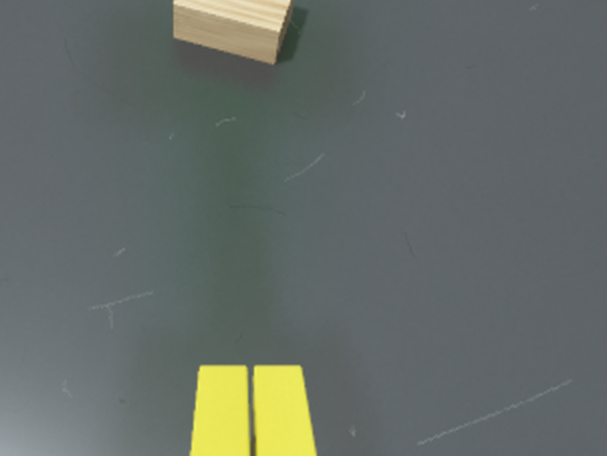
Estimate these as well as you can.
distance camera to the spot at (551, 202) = 24.0cm
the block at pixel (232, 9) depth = 23.8cm
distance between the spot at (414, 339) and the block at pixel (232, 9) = 10.7cm
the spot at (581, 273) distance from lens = 23.1cm
